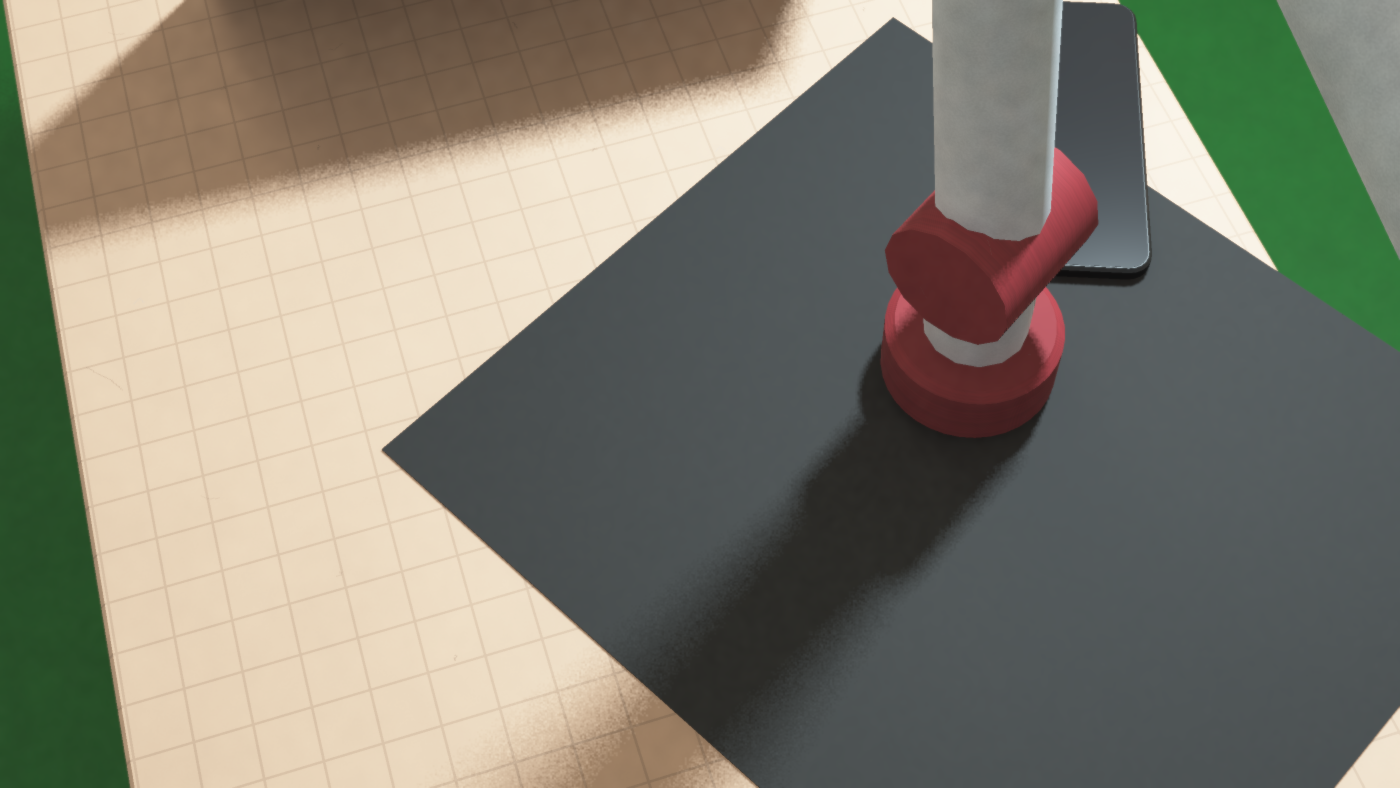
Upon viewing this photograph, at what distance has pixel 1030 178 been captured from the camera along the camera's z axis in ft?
2.204

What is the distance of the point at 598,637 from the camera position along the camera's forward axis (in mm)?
743

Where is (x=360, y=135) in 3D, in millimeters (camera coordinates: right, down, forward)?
(-161, -122, 882)

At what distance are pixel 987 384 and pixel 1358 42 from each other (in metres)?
0.340

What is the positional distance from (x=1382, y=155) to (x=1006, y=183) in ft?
0.773

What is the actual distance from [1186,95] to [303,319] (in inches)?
54.36

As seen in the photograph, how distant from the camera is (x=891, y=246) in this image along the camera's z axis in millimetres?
719

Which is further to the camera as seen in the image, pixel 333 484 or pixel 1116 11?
pixel 1116 11

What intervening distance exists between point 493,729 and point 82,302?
283mm

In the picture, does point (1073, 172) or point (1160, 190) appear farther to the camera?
point (1160, 190)

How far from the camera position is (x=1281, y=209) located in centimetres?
190.5

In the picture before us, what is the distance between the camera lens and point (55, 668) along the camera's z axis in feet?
5.466

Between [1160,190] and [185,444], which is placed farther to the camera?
[1160,190]

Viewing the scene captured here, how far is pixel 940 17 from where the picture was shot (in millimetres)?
621

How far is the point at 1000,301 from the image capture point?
694mm

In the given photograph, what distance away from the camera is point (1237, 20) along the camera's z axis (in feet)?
6.694

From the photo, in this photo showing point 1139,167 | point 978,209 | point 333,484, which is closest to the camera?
point 978,209

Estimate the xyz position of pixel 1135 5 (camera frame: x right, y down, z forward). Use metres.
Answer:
(0.480, -0.429, 2.055)

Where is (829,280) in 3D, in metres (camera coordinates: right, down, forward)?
(0.058, -0.051, 0.832)

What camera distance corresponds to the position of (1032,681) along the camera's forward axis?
0.730 meters

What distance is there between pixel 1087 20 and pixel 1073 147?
7.9 cm

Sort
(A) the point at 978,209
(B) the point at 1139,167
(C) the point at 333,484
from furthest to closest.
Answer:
(B) the point at 1139,167, (C) the point at 333,484, (A) the point at 978,209

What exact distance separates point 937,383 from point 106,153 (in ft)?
1.346
